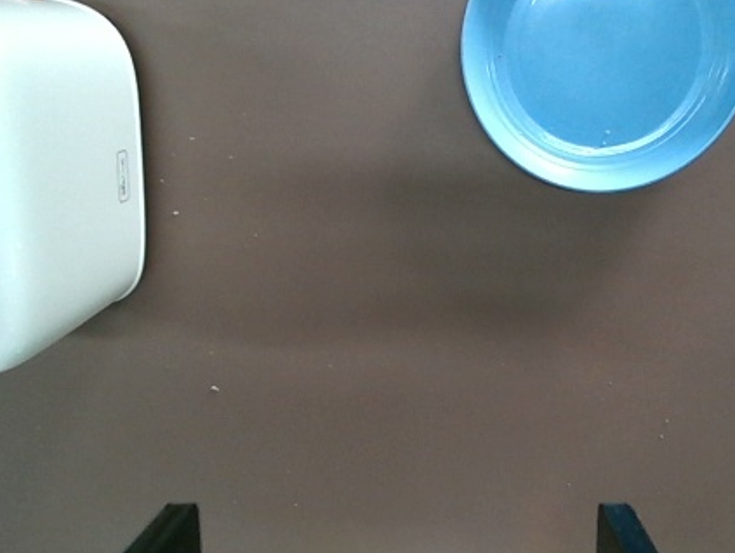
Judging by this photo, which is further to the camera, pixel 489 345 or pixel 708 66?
pixel 489 345

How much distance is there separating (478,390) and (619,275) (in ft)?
0.501

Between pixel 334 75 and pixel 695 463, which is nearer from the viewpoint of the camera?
pixel 334 75

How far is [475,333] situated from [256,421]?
21.3cm

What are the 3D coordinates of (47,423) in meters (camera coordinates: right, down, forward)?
(-0.290, 0.134, 0.651)

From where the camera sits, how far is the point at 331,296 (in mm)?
560

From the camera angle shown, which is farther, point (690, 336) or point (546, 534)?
point (546, 534)

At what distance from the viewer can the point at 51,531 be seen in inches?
27.43

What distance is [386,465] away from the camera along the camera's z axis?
0.610 m

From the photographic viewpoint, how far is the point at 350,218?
21.03 inches

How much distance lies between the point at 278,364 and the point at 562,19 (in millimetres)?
357

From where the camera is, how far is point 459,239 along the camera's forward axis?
0.526m

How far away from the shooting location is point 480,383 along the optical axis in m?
0.567

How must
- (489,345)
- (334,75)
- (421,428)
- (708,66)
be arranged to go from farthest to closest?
(421,428)
(489,345)
(334,75)
(708,66)

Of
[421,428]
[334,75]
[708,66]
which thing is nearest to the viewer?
[708,66]

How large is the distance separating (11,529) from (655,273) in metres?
0.655

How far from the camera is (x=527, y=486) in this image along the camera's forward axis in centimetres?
59.5

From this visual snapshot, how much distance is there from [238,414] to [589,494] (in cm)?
32.2

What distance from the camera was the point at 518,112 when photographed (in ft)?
1.561

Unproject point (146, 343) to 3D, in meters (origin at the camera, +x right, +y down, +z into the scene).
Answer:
(-0.188, 0.057, 0.604)

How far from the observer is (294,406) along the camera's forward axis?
0.603m

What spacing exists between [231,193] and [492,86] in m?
0.219

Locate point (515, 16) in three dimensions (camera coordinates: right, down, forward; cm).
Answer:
(10.2, -18.0, 45.4)
